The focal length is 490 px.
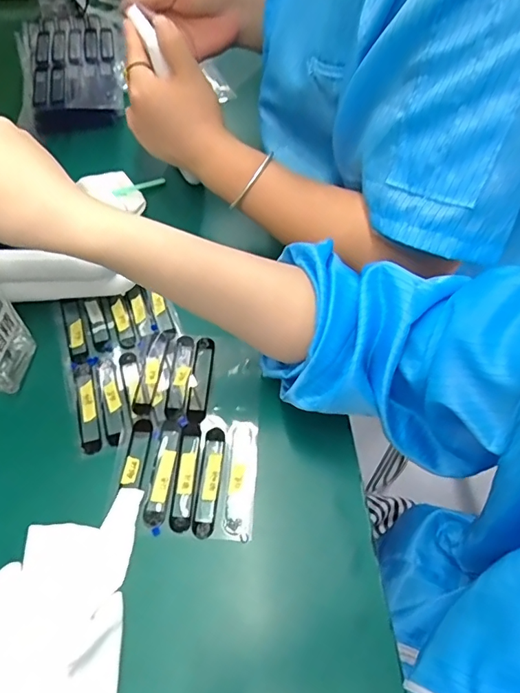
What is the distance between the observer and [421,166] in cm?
32.6

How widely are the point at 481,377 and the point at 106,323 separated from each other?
31.0cm

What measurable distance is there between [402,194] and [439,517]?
275 mm

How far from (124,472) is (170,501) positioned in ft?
0.137

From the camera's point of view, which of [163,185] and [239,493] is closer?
[239,493]

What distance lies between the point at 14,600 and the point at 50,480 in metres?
0.081

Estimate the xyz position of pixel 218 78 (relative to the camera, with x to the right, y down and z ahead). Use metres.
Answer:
(-0.058, -0.371, 0.680)

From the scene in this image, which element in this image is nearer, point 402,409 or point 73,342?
point 402,409

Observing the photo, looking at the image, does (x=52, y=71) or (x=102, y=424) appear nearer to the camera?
(x=102, y=424)

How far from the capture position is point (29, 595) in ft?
1.021

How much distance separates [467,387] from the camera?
0.903 feet

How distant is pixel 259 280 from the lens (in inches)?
13.05

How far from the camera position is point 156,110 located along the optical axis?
41.7 centimetres

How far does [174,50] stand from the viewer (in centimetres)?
39.9

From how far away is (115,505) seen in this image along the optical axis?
0.346m

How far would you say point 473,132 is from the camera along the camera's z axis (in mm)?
303

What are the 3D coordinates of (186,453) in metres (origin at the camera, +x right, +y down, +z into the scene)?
(-0.055, 0.080, 0.369)

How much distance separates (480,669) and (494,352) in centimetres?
15.5

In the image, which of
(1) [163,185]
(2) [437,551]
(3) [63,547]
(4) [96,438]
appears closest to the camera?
(3) [63,547]

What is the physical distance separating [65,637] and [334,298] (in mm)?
268

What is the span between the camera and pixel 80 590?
315 mm

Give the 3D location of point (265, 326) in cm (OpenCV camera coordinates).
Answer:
(0.4, -1.4, 33.9)

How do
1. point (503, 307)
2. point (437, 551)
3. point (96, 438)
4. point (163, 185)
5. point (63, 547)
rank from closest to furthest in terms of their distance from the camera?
point (503, 307)
point (63, 547)
point (96, 438)
point (437, 551)
point (163, 185)
